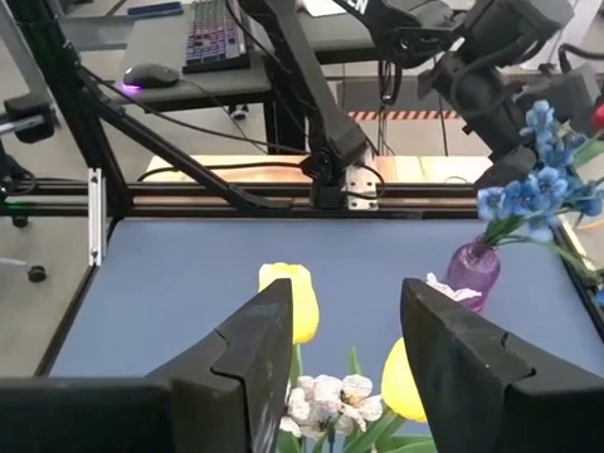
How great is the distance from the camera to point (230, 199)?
69.1 centimetres

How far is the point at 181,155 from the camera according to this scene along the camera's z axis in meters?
0.636

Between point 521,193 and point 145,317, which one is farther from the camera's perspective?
point 145,317

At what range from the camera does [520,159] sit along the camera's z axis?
376 mm

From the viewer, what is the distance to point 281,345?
8.4 cm

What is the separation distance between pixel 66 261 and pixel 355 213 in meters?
1.558

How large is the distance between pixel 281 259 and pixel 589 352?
44.4 cm

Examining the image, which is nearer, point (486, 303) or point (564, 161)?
point (564, 161)

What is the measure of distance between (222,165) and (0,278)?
147.6 cm

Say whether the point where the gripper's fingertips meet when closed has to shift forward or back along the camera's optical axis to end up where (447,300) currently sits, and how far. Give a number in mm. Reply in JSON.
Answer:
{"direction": "back", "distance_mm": 20}

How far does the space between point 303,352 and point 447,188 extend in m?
0.402

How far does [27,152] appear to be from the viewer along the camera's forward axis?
2.350m

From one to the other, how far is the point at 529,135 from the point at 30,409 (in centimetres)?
44.9

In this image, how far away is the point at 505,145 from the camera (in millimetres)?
404

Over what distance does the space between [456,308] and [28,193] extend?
0.860m

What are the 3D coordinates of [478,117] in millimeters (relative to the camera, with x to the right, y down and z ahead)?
(179, -110, 408)

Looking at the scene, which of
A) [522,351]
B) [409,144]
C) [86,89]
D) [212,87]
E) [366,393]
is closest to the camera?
[522,351]

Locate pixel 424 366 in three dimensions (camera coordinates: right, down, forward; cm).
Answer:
(2.6, 3.0, 8.6)

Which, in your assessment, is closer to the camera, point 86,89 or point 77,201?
point 86,89

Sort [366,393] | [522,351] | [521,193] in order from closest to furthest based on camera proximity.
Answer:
[522,351], [366,393], [521,193]

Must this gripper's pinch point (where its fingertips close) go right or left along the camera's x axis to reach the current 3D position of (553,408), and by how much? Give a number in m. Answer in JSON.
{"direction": "right", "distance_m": 0.017}

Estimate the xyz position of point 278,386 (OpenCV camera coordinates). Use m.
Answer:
(-0.005, 0.033, 0.084)

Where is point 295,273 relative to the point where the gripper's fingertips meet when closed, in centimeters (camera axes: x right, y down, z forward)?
(-1.6, 0.6, 11.2)

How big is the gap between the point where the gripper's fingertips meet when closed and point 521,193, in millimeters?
309

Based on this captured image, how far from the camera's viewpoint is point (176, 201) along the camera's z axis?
0.717m

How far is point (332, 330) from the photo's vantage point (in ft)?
1.828

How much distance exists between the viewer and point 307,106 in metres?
0.603
